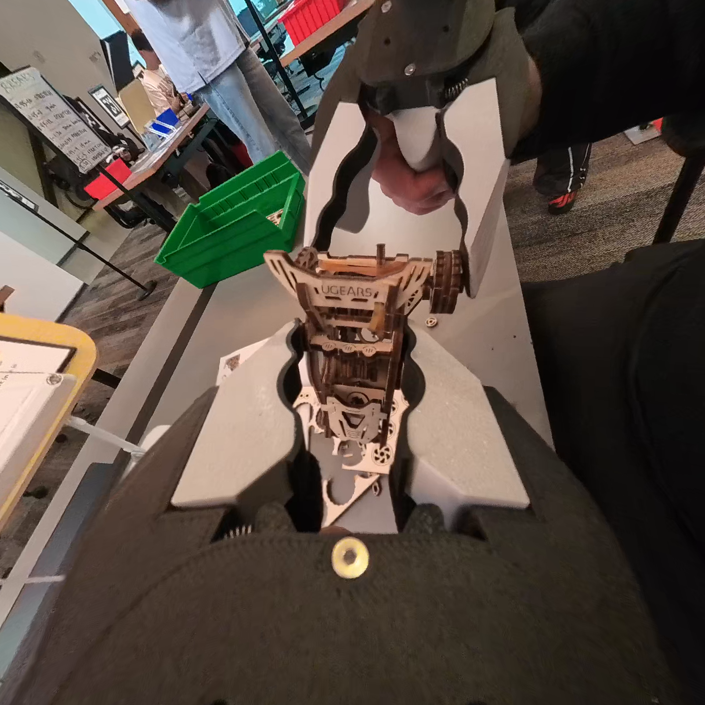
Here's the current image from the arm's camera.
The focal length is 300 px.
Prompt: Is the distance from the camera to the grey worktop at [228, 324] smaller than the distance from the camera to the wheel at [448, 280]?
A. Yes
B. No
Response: B

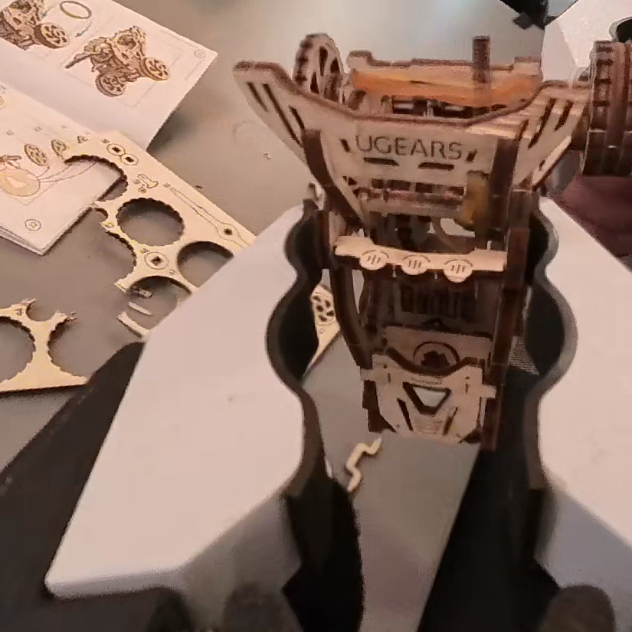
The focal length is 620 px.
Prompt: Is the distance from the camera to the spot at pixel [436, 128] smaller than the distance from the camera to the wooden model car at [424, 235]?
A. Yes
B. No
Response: A

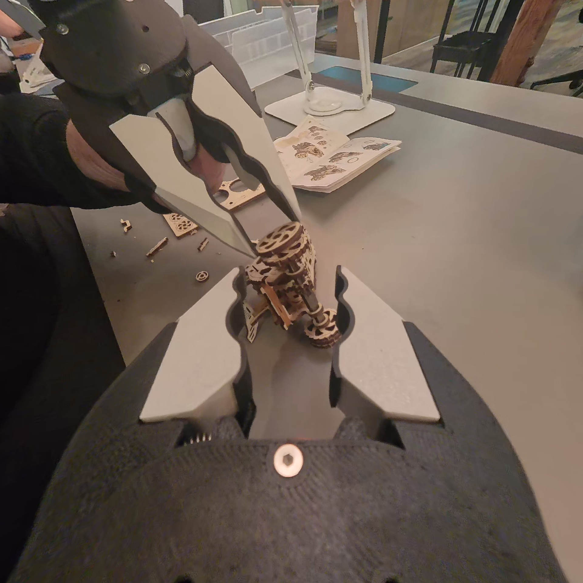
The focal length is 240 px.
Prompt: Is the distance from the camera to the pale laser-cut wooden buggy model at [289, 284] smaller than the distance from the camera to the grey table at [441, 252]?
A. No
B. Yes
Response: B

